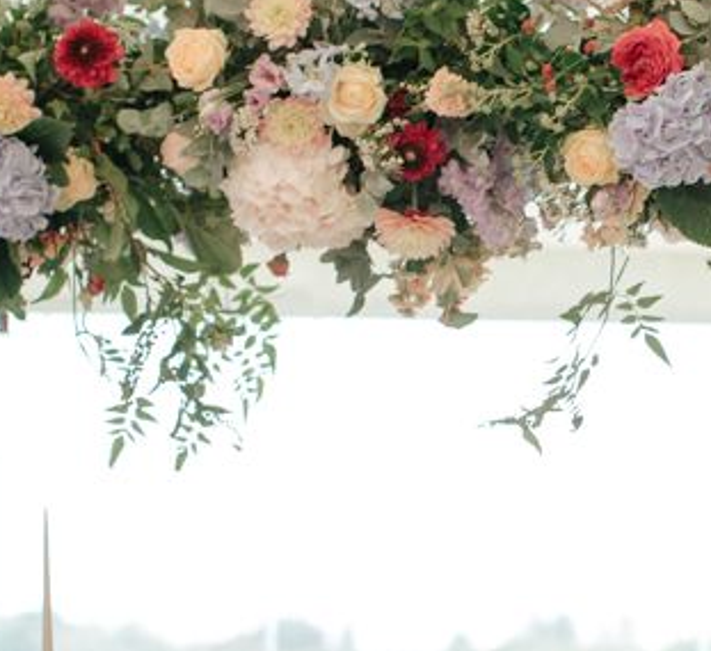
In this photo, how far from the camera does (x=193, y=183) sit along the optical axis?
2.64 meters

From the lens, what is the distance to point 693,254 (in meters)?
7.91

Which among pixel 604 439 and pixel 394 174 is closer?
pixel 394 174

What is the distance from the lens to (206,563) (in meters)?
9.30

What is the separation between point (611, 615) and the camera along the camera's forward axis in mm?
10156

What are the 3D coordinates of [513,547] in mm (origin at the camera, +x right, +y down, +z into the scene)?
(694, 975, 9559)

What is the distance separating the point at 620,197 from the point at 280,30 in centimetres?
45

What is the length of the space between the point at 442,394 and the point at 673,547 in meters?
1.18

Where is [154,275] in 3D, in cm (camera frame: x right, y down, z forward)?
(-27, -7, 288)

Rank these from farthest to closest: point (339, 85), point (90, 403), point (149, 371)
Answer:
point (90, 403) → point (149, 371) → point (339, 85)

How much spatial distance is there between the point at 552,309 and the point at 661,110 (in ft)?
18.1

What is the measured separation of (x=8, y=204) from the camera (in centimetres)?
259

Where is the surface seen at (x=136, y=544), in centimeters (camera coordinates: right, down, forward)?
(-94, 94, 926)

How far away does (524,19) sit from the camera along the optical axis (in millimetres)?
2628

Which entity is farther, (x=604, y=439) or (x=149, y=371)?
(x=604, y=439)

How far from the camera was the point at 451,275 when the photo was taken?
275cm

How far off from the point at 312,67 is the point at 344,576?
712 centimetres

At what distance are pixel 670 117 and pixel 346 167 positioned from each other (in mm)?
398

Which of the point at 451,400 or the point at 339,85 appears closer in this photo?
the point at 339,85

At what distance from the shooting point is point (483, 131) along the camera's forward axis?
266cm

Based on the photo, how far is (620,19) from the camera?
2610 millimetres

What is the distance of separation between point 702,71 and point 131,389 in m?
0.93

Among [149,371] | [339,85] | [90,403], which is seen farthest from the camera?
[90,403]
